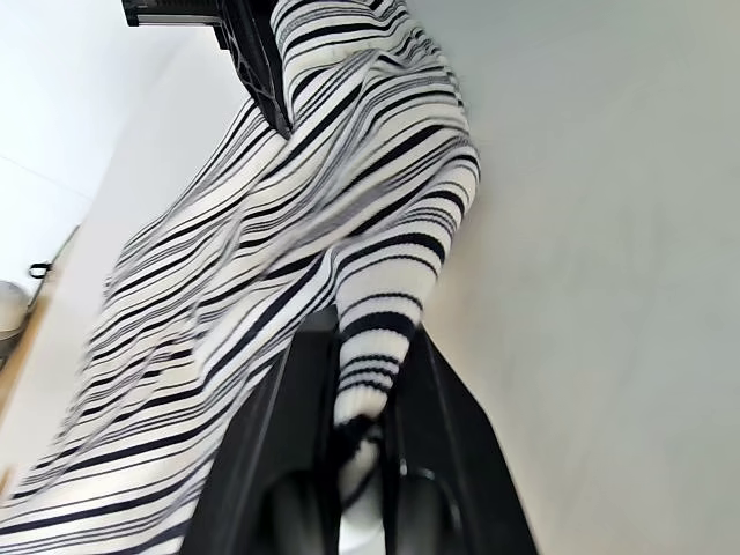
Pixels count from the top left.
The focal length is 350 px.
[request] between pixel (x=356, y=67) and pixel (x=375, y=268) which is further from camera
Answer in a sentence.
[reply] Pixel (x=356, y=67), it's more distant.
[request] What's the distance to pixel (x=361, y=362) from the camera position? Answer in a sentence.
[reply] It's 6.4 centimeters away.
[request] Can you tell how far pixel (x=438, y=121) is from the camera? Answer in a sentence.
[reply] That's 12.1 centimeters.
[request] What's the additional depth of pixel (x=419, y=42) compared with pixel (x=404, y=318)? Answer in a sentence.
[reply] Pixel (x=419, y=42) sits 8.0 centimeters further back.
[request] How far would I have to move to get from pixel (x=419, y=42) to pixel (x=404, y=318) in a straight line? Answer in a sentence.
[reply] I'd say 13.8 centimeters.
